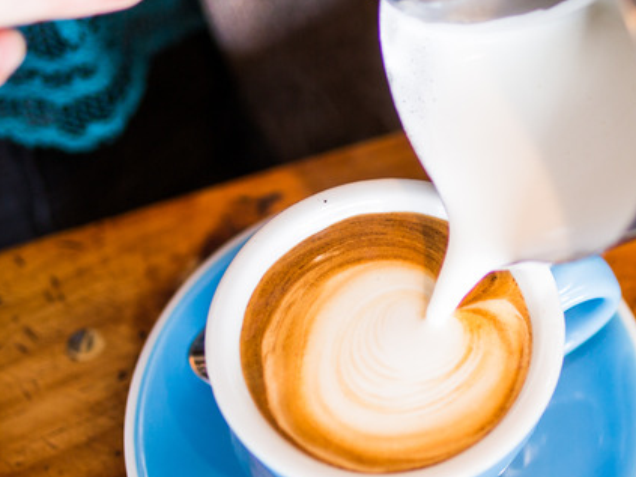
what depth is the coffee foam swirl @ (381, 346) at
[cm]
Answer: Along the camera's viewing axis, the coffee foam swirl @ (381, 346) is 31.6 cm out.
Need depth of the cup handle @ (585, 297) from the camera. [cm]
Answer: Measured from the camera, the cup handle @ (585, 297) is 30.0 cm away.
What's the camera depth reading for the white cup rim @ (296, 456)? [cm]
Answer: The white cup rim @ (296, 456) lies at roughly 27.6 cm from the camera.
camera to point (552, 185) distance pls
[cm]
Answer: From the viewpoint of this photo, point (552, 185) is 29.8 cm away.
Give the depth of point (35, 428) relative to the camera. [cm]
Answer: From the lens, point (35, 428) is about 33.2 cm away.
